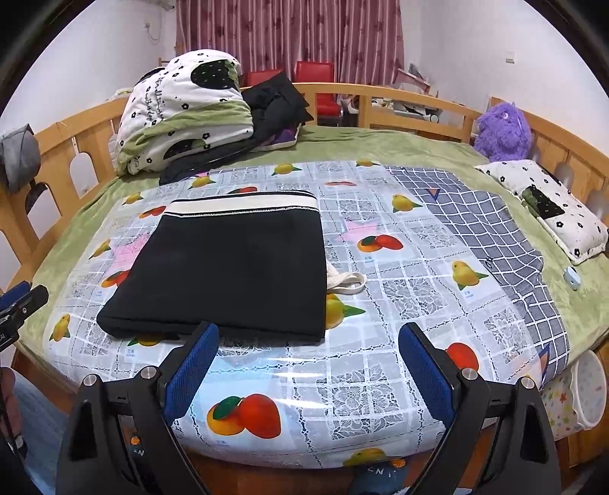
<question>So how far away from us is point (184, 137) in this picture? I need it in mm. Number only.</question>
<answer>630</answer>
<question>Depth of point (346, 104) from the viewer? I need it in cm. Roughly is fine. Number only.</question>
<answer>166</answer>
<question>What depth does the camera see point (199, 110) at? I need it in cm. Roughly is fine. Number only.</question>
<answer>60</answer>
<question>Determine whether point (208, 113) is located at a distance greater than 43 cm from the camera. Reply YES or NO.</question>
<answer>YES.</answer>
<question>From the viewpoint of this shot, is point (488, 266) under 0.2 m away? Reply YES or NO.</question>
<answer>NO.</answer>
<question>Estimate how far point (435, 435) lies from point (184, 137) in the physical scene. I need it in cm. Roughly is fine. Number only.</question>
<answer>93</answer>
